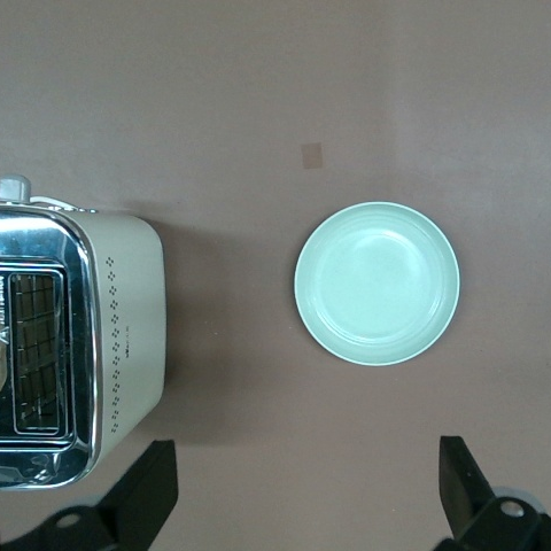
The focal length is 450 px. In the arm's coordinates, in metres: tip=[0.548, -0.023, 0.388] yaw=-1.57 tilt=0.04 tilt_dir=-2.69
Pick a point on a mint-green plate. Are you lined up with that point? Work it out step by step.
Mint-green plate: pixel (377, 276)
Spot straight below the gripper: (325, 292)
Error right in the picture ≈ 0.064 m
Error up in the picture ≈ 0.019 m
Picture right, in the arm's axes = (cos(yaw), sin(yaw)) = (cos(-1.57), sin(-1.57)) = (0.001, -1.000)
Picture up, in the arm's axes = (-sin(yaw), cos(yaw)) = (1.000, 0.001)
Move = error right × picture right + error up × picture up = 0.064 × (0.001, -1.000) + 0.019 × (1.000, 0.001) = (0.019, -0.064) m
New position = tip + move = (0.548, -0.023) + (0.019, -0.064) = (0.567, -0.087) m
Distance to move = √(0.019² + (-0.064)²) = 0.067 m
Lined up (within 0.02 m)? 0.067 ≥ 0.02, so no
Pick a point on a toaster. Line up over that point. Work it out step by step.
Toaster: pixel (68, 278)
Spot straight below the gripper: (325, 292)
Error right in the picture ≈ -0.212 m
Error up in the picture ≈ 0.043 m
Picture right, in the arm's axes = (cos(yaw), sin(yaw)) = (cos(-1.57), sin(-1.57)) = (0.001, -1.000)
Picture up, in the arm's axes = (-sin(yaw), cos(yaw)) = (1.000, 0.001)
Move = error right × picture right + error up × picture up = -0.212 × (0.001, -1.000) + 0.043 × (1.000, 0.001) = (0.043, 0.212) m
New position = tip + move = (0.548, -0.023) + (0.043, 0.212) = (0.591, 0.189) m
Distance to move = √(0.043² + 0.212²) = 0.216 m
Lined up before moving (within 0.02 m)? 0.216 ≥ 0.02, so no
